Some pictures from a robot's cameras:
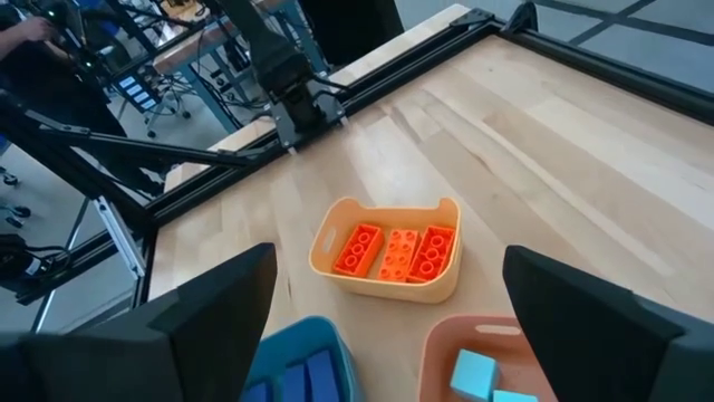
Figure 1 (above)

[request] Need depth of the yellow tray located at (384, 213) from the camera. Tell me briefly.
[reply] Estimated at 41.7 cm.
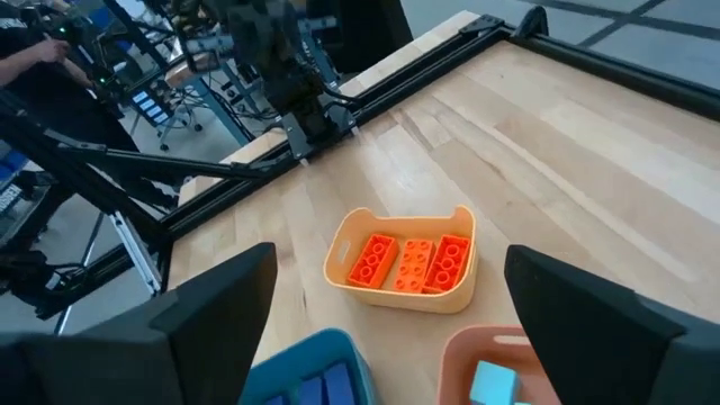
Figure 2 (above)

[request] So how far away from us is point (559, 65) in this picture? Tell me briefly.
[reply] Around 53.1 cm.
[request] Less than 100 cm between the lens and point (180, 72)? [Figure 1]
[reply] No
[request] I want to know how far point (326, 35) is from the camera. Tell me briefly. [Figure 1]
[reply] Its depth is about 246.1 cm.
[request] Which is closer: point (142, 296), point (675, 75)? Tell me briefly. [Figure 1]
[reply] Should be point (142, 296).
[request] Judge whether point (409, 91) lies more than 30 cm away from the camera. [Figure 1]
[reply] Yes
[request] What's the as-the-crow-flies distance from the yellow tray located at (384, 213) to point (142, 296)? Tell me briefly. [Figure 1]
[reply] Just about 41.1 cm.
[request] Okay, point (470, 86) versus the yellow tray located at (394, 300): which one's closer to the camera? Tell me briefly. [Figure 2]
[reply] Looks like the yellow tray located at (394, 300).
